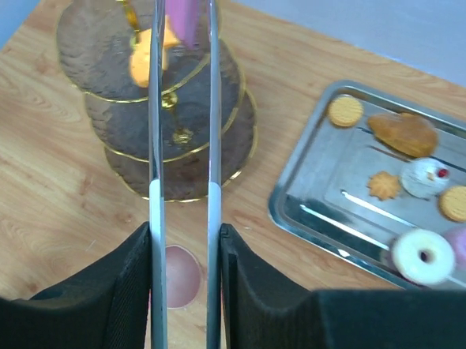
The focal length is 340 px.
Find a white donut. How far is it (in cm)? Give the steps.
Position in the image: (422, 253)
Opposite edges: (408, 280), (438, 234)
Apparent span = sqrt((438 - 408)**2 + (280 - 234)**2) = 55 px
Real span ~ 7.0 cm
Distance = focal length * real span / apparent span = 340 * 7.0 / 55 = 43.3 cm
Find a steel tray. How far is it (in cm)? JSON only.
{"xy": [322, 208], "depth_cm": 48.4}
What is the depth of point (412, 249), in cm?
42.3
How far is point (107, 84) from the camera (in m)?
0.309
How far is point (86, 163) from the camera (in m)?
0.555
